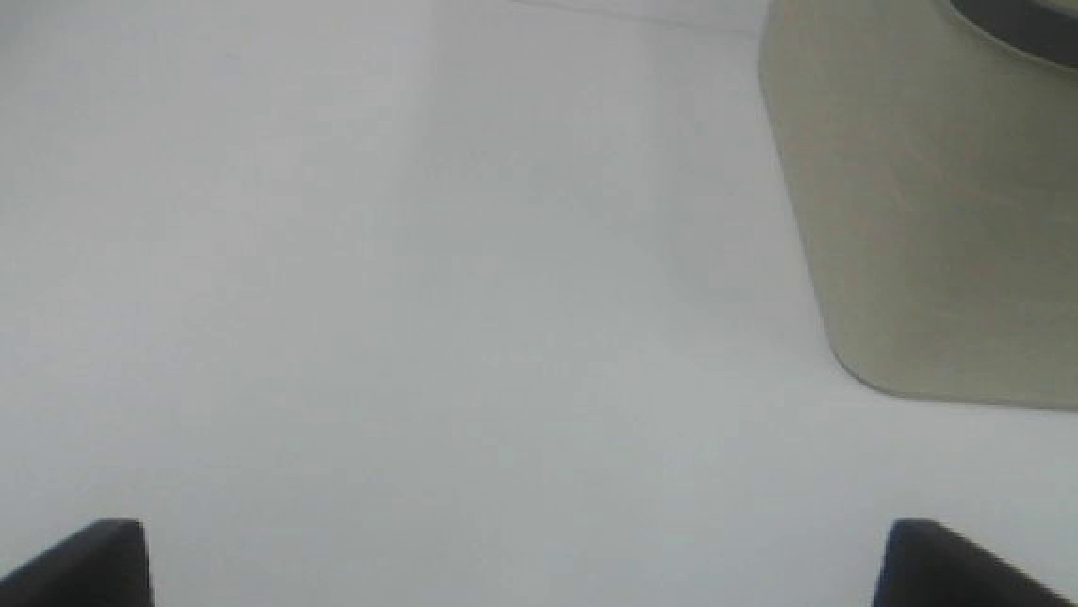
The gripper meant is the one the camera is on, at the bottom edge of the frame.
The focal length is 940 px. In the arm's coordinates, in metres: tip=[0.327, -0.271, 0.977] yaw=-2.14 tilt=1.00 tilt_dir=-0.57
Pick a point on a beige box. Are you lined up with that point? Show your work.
Beige box: pixel (926, 170)
Going straight down, the gripper lands: below the picture
Gap right in the picture ≈ 0.175 m
Gap up in the picture ≈ 0.239 m
Picture right, in the arm's axes = (cos(yaw), sin(yaw)) = (cos(-2.14), sin(-2.14)) = (-0.539, -0.842)
Picture up, in the arm's axes = (-sin(yaw), cos(yaw)) = (0.842, -0.539)
Move = gap right × picture right + gap up × picture up = 0.175 × (-0.539, -0.842) + 0.239 × (0.842, -0.539) = (0.107, -0.276) m
Goal = tip + move = (0.327, -0.271) + (0.107, -0.276) = (0.434, -0.547) m
Distance to move = √(0.107² + (-0.276)²) = 0.296 m
Lined up (within 0.02 m)? 0.296 ≥ 0.02, so no
